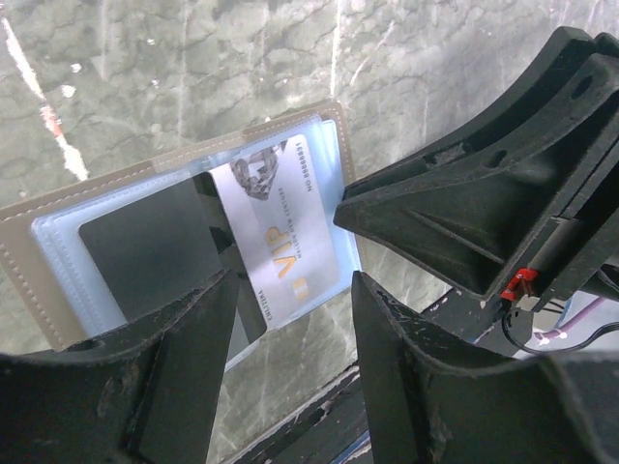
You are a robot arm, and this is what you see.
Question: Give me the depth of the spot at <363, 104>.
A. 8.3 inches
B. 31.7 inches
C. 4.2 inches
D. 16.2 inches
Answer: A. 8.3 inches

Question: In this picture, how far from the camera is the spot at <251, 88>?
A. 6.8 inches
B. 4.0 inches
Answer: A. 6.8 inches

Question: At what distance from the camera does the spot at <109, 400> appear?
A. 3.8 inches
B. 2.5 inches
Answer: B. 2.5 inches

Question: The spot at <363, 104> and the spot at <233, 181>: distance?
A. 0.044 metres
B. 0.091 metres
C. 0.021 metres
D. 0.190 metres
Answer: B. 0.091 metres

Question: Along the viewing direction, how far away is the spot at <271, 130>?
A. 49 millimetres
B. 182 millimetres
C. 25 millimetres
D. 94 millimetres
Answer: B. 182 millimetres

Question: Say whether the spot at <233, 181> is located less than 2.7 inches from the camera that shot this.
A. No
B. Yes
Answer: A. No

